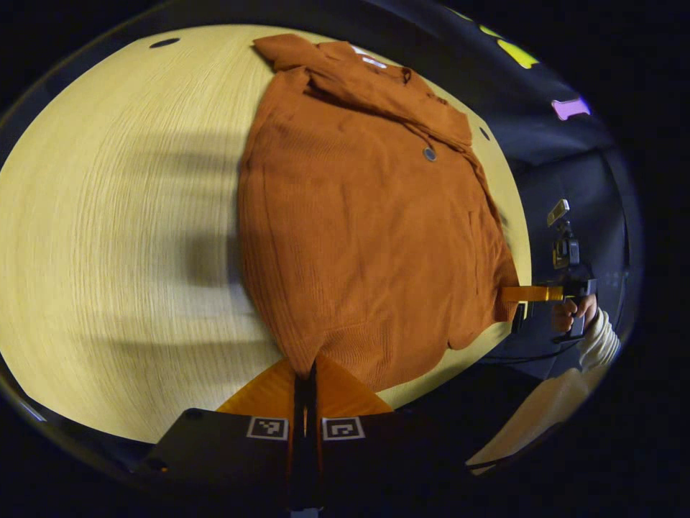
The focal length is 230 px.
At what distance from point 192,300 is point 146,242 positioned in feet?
0.19

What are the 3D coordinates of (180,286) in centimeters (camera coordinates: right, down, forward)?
(-10.9, 2.1, 12.4)

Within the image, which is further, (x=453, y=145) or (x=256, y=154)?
(x=453, y=145)

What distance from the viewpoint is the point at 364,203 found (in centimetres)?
20.7

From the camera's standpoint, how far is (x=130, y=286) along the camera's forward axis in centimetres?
10.3

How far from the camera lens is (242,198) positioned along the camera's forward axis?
146 mm

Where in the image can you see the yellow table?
[103,215]

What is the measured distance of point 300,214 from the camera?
0.546 ft

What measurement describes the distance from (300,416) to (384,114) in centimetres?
33.0

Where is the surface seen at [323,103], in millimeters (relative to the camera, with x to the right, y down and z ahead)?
(-14, -188, 191)

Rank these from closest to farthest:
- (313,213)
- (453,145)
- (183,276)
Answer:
(183,276) < (313,213) < (453,145)

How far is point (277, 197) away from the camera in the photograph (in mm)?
158

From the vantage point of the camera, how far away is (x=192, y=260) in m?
0.13

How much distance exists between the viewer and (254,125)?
5.93 inches

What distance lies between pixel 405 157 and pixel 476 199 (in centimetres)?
17.9

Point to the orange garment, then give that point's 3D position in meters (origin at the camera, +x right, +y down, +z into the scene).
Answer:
[355,223], at (0.010, -0.035, 0.198)

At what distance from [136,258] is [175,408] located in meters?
0.14

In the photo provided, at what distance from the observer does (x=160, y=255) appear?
0.383 feet

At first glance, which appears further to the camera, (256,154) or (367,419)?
(256,154)
